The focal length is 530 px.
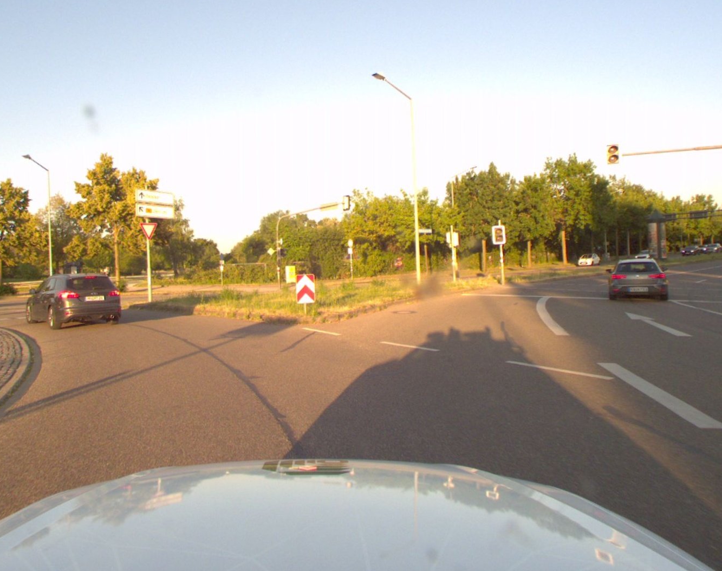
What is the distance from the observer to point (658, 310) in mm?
15304

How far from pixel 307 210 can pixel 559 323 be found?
2578 cm

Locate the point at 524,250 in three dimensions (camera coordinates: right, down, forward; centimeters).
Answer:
(2072, -458, 7125)

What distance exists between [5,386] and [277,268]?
4111 cm

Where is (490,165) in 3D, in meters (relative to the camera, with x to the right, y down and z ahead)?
(12.90, -12.22, 55.08)

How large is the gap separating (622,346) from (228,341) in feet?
23.2

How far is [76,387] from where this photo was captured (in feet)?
21.3

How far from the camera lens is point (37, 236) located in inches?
1500

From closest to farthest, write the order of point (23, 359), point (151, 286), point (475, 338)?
point (23, 359) → point (475, 338) → point (151, 286)

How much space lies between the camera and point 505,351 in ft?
29.2

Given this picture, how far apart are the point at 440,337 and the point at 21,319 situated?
14.4m

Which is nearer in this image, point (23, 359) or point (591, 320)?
point (23, 359)

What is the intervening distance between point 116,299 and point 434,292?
13042 millimetres

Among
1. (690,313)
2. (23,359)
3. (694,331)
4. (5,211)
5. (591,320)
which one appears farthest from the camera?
(5,211)

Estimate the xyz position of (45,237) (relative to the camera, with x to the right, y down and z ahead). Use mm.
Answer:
(-24913, -3737, 38478)

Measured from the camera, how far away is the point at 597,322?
1285 centimetres

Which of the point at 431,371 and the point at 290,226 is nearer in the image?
the point at 431,371

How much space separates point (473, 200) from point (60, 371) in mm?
53532

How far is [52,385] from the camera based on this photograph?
6611mm

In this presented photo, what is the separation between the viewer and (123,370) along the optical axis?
7.56 m

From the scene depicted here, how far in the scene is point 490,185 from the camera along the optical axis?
2106 inches

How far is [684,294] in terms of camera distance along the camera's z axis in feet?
69.4

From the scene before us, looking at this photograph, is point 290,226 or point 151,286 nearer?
point 151,286
